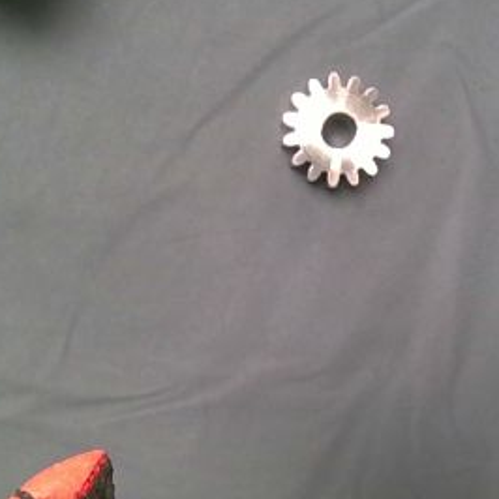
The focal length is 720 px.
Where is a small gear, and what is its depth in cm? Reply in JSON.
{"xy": [331, 105], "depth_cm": 32.3}
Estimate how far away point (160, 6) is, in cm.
33.4
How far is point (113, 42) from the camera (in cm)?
33.4
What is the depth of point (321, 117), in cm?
32.4
